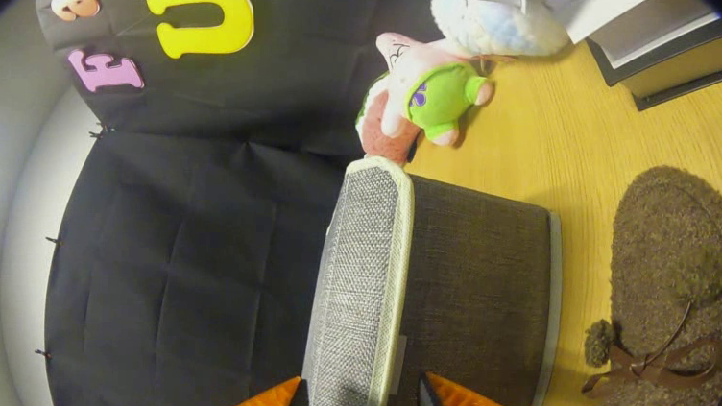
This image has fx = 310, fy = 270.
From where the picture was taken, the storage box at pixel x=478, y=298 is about 7.0 in away.
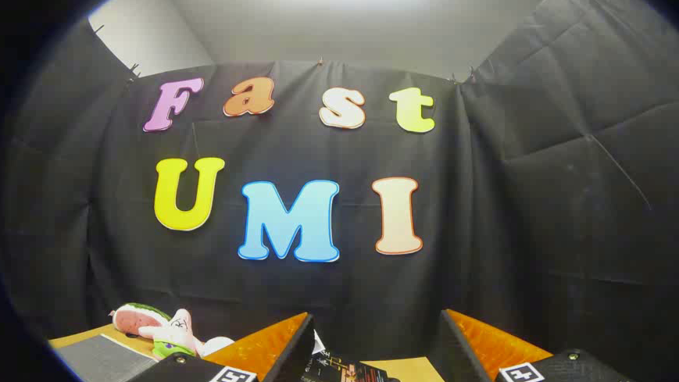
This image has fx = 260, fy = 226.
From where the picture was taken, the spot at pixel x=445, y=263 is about 33.7 in away.
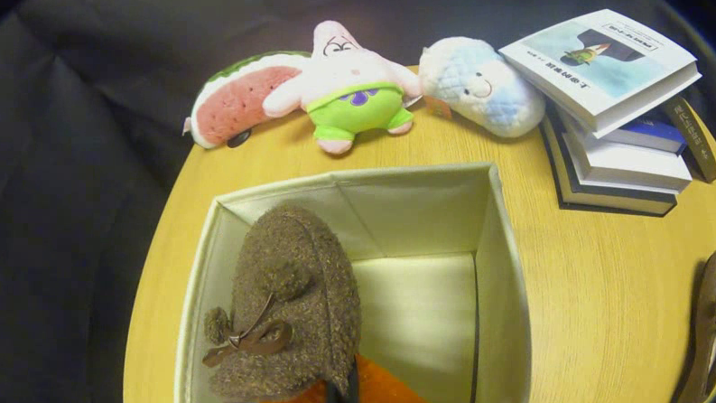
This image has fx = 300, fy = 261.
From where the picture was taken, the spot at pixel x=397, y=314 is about 10.6 in away.
